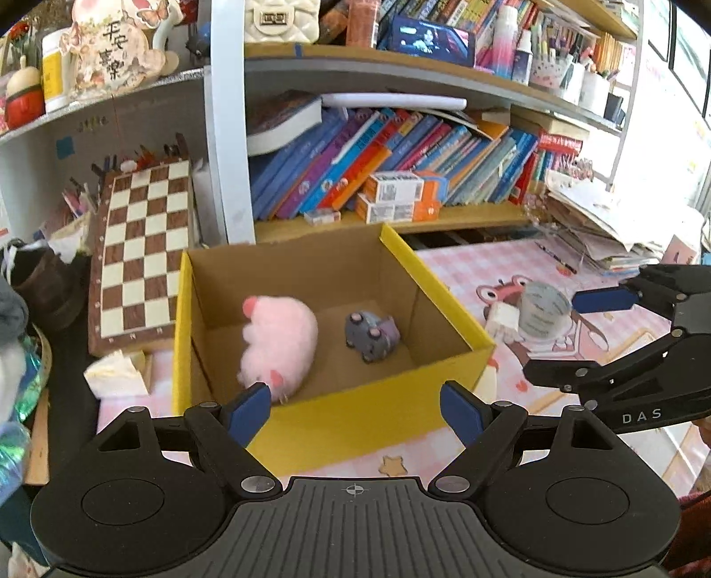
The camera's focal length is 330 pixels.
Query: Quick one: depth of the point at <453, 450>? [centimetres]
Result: 29.7 centimeters
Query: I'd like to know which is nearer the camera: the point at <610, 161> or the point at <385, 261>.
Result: the point at <385, 261>
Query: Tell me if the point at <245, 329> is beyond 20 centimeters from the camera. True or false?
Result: true
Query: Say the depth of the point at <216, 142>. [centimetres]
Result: 34.9 centimeters
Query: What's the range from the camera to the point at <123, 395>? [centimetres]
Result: 29.8 centimeters
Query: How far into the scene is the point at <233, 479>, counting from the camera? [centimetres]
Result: 6.0 centimeters
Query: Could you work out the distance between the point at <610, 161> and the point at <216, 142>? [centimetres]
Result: 95.4 centimeters
